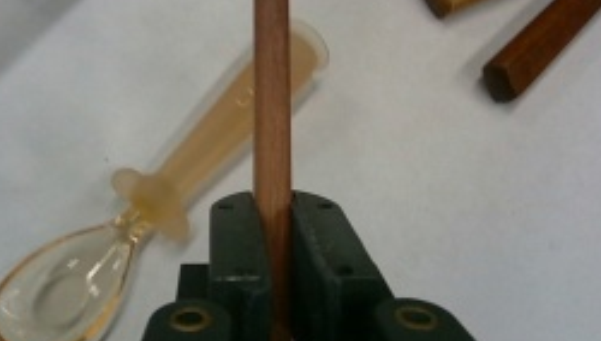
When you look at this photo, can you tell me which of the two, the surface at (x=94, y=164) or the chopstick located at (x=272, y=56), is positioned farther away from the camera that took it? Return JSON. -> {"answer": "surface at (x=94, y=164)"}
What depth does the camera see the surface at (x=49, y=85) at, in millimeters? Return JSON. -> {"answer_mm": 160}
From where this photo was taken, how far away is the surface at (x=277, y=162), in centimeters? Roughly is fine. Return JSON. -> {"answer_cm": 9}
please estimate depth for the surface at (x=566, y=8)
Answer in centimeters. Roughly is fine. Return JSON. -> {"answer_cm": 21}
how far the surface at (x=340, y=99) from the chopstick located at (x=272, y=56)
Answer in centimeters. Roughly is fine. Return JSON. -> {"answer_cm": 9}
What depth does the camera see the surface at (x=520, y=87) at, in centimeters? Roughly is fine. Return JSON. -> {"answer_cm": 19}
